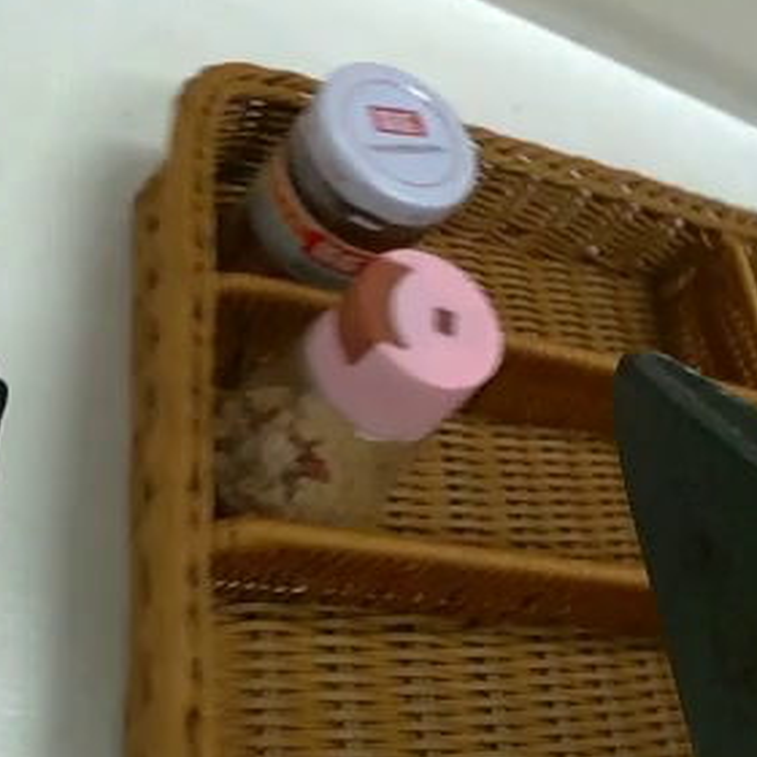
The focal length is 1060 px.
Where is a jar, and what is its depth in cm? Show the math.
Location: (328, 420)
Edges: (298, 344), (409, 455)
Apparent size = sqrt((409 - 298)^2 + (455 - 344)^2) = 157 px
Actual size: about 4.7 cm
Distance from the camera = focal length * actual size / apparent size = 1060 * 4.7 / 157 = 31.7 cm
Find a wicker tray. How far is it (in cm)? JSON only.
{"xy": [423, 704], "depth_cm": 34.9}
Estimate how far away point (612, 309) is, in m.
0.508
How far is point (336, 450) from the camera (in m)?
0.318
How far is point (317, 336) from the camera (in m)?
0.311
